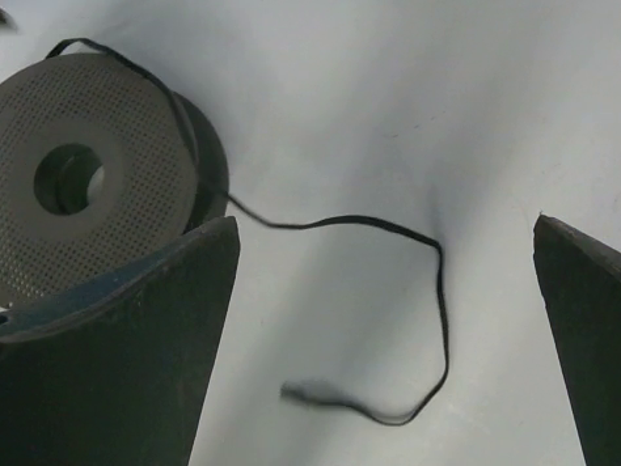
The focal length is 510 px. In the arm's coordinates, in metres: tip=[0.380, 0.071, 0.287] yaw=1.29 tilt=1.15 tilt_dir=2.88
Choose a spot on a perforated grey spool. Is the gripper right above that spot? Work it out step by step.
Perforated grey spool: pixel (25, 253)
Going straight down, the gripper lands at: (405, 275)
Offset right in the image: about -0.274 m
Offset up in the image: about 0.014 m
Image right, in the arm's axes = (cos(yaw), sin(yaw)) = (cos(1.29), sin(1.29)) = (0.277, 0.961)
Image up, in the arm's axes = (-sin(yaw), cos(yaw)) = (-0.961, 0.277)
Move = offset right * image right + offset up * image up = -0.274 * (0.277, 0.961) + 0.014 * (-0.961, 0.277) = (-0.089, -0.259) m
New position = tip + move = (0.380, 0.071) + (-0.089, -0.259) = (0.291, -0.188) m
Length of the move = sqrt((-0.089)^2 + (-0.259)^2) = 0.274 m
Lined up (within 0.02 m)? 0.274 >= 0.02, so no
